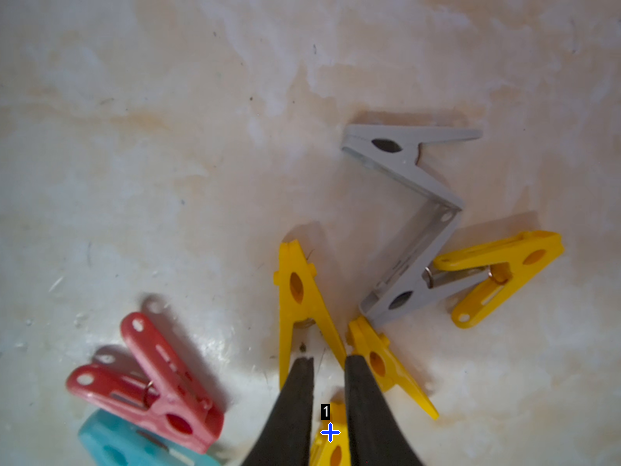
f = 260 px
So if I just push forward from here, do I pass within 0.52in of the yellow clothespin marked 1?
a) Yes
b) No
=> b)
